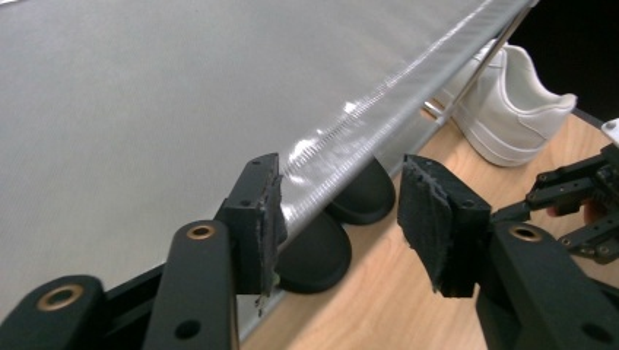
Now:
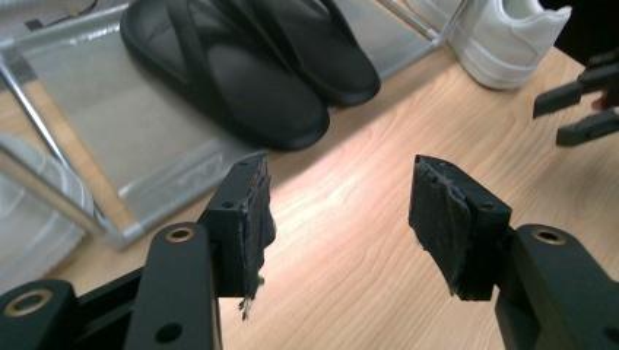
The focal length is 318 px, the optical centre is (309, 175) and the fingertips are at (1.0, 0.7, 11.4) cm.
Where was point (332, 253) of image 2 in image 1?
out of view
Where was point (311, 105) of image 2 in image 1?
[334, 242]
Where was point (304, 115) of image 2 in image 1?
[327, 253]
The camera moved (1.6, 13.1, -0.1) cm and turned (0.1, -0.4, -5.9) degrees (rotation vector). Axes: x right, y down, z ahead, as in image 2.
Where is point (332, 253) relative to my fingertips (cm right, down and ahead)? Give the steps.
In image 1: out of view, so can't triangulate
Depth by eye ≈ 27.9 cm
Right of the camera = (x - centre x) × depth / focal length = (332 - 309) × 27.9 / 318 = 2.0 cm
Down from the camera = (y - centre y) × depth / focal length = (253 - 175) × 27.9 / 318 = 6.8 cm
Offset = (right, down, depth) - fingertips = (2.0, 6.8, 27.9) - (1.0, 0.7, 11.4) = (1.0, 6.1, 16.5) cm
Would the fingertips close on that exact spot? no
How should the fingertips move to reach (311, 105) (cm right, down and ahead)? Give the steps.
In image 1: (334, 242)
Lens distortion: small
Corrected for the turn = (334, 242) rotated by (-0.1, 0.4, 5.9) degrees = (329, 245)
Parallax in y = 245 - 105 = 140 px
Pixels from centre = 245 - 175 = 70 px
Depth = (focal length × move down - pixels from centre × move ahead) / parallax = (318 × 13.1 - 70 × (-0.1)) / 140 = (4165.8 - (-7)) / 140 = 4172.8 / 140 = 29.8 cm
Right of the camera = (x - centre x) × depth / focal length = (311 - 309) × 29.8 / 318 = 0.2 cm
Down from the camera = (y - centre y) × depth / focal length = (105 - 175) × 29.8 / 318 = -6.6 cm
Offset = (right, down, depth) - fingertips = (0.2, -6.6, 29.8) - (1.0, 0.7, 11.4) = (-0.8, -7.3, 18.4) cm
Would the fingertips close on that exact spot? no
